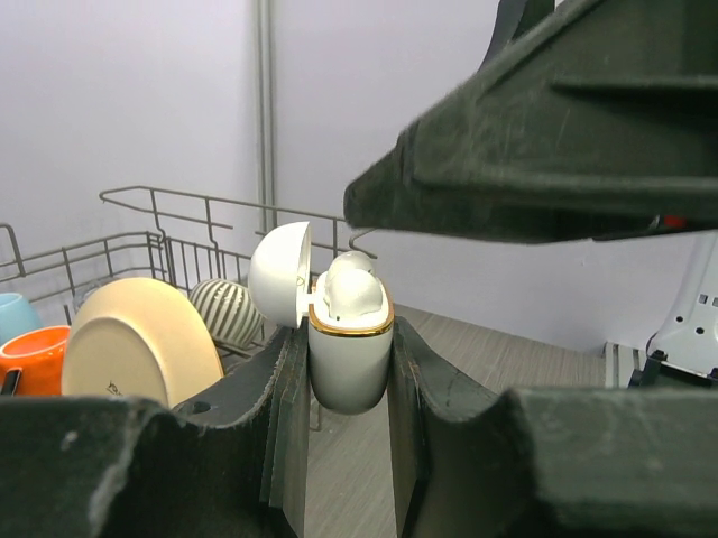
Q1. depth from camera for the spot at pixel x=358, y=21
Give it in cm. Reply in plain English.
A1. From the lens, the spot at pixel x=358, y=21 is about 79.3 centimeters away.

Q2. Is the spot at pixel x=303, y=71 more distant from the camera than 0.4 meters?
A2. yes

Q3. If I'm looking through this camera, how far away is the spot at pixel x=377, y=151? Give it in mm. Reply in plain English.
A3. The estimated depth of the spot at pixel x=377, y=151 from the camera is 844 millimeters.

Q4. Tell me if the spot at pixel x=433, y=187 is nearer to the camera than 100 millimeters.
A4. yes

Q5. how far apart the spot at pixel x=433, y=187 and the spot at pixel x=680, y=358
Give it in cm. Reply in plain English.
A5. Between the spot at pixel x=433, y=187 and the spot at pixel x=680, y=358, the distance is 44.1 centimeters.

